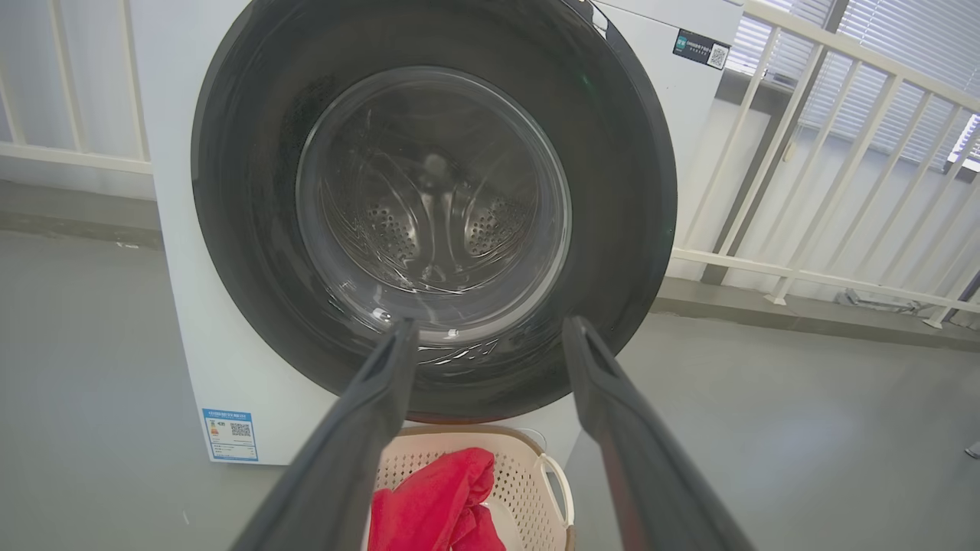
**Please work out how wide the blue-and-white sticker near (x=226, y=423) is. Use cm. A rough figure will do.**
7cm

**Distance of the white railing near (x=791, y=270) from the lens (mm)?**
1706mm

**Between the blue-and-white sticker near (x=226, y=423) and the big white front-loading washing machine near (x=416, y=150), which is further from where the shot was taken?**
the blue-and-white sticker

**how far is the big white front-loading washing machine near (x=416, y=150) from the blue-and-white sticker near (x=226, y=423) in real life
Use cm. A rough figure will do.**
49cm

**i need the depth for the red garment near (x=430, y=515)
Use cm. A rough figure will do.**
48cm

